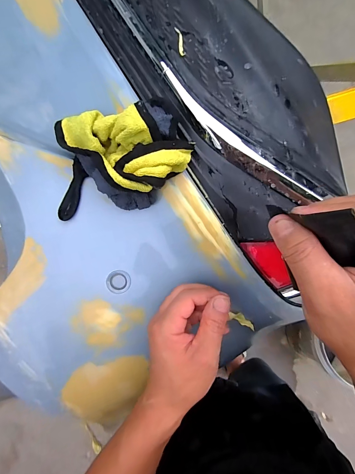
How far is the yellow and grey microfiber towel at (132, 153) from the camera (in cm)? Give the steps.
Endpoints: (58, 144), (194, 144)
True span ≈ 12.8 cm
Apparent span = 194 - 58 = 136 px
Focal length ≈ 270 px
Depth = focal length · true span / apparent span = 270 · 12.8 / 136 = 25.4 cm
